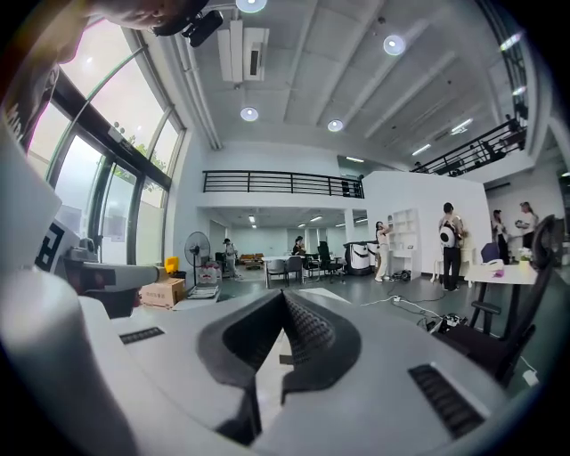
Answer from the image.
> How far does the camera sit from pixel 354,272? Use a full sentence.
Along the camera's viewing axis, pixel 354,272 is 3.71 m out.
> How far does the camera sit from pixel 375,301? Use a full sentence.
Along the camera's viewing axis, pixel 375,301 is 1.95 m out.
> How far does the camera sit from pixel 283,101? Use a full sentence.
Along the camera's viewing axis, pixel 283,101 is 3.66 m out.
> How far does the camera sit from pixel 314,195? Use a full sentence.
Along the camera's viewing axis, pixel 314,195 is 4.51 m out.
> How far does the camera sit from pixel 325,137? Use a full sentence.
Along the camera's viewing axis, pixel 325,137 is 4.97 m out.
